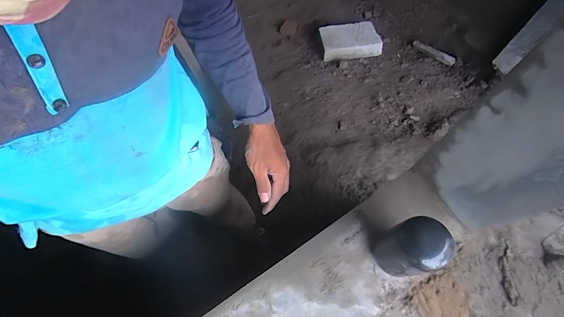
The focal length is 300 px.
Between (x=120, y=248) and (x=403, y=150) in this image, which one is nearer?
(x=120, y=248)

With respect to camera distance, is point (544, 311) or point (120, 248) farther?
point (544, 311)

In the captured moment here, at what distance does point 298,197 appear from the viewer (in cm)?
134.4

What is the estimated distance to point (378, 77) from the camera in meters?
1.655

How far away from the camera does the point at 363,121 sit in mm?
1556

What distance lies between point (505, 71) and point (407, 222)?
1.283 m

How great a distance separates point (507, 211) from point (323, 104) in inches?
49.77

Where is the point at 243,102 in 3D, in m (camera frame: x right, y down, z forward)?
(-0.064, -0.094, 0.510)

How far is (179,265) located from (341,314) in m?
0.580

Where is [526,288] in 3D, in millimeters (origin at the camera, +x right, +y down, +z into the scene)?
(989, 524, 1232)

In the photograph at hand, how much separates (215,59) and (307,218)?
0.965m

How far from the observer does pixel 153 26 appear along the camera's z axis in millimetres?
260

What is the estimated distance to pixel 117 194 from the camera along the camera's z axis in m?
0.383

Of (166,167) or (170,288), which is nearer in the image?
(166,167)

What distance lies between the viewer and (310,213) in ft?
4.335

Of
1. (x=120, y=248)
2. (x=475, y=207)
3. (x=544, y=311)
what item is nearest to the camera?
(x=475, y=207)

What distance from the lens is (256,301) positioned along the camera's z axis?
444 millimetres

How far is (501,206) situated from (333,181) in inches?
39.06

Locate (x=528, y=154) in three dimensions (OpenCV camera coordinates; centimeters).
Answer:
(27.1, -0.4, 33.5)

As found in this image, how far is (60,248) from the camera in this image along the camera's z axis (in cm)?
73.6

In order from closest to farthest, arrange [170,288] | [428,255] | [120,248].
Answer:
1. [428,255]
2. [120,248]
3. [170,288]

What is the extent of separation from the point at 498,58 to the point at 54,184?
1622 millimetres

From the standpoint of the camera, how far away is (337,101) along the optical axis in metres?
1.593
